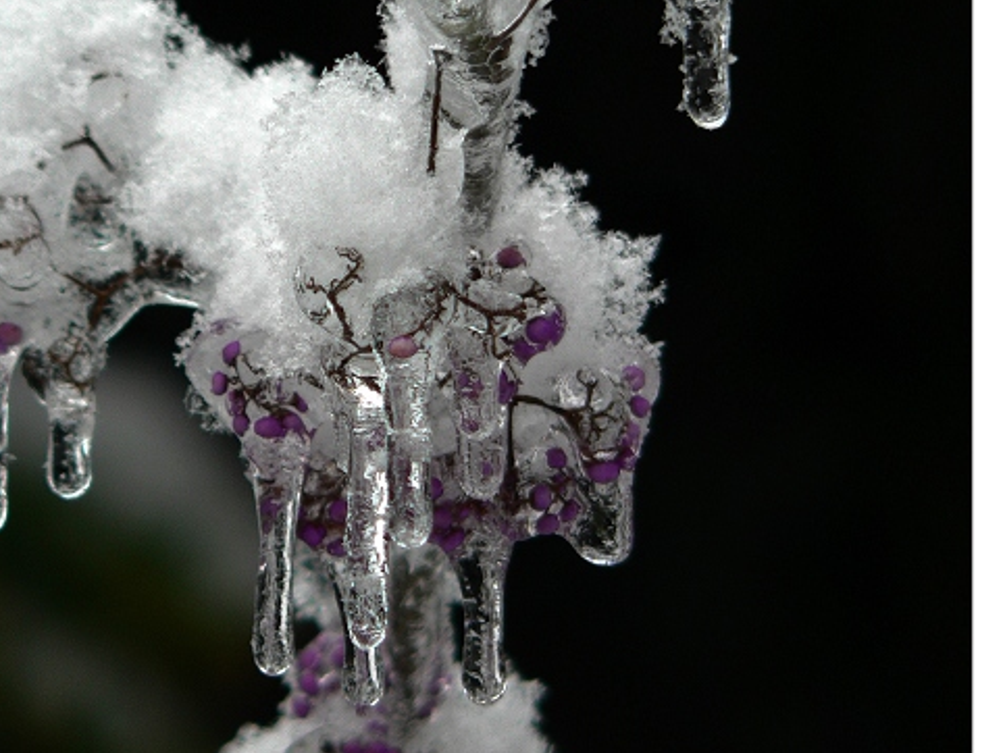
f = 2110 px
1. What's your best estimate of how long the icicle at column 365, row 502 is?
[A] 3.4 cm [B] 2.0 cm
A
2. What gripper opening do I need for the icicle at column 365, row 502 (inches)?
0.2 in
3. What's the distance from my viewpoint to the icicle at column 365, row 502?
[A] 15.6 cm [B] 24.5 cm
B
